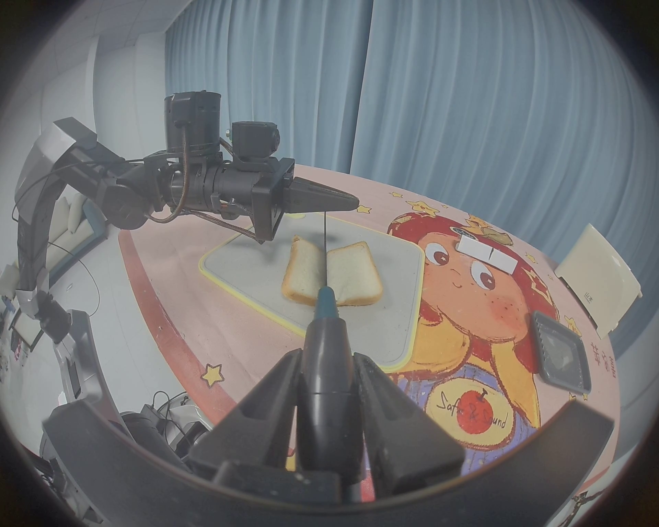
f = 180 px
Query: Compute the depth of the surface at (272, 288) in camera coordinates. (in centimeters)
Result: The camera is 17.9 centimeters from the surface at (272, 288).
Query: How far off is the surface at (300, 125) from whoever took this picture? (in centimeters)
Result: Maybe 98.6 centimeters.
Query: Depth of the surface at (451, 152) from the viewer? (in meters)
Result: Somewhere near 0.686 meters.
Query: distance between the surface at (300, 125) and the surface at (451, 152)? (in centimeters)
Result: Somewhere around 92.2 centimeters.
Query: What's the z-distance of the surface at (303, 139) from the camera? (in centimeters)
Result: 104.1 centimeters from the camera.
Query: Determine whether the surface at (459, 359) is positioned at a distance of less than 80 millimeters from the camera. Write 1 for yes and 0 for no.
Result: 0
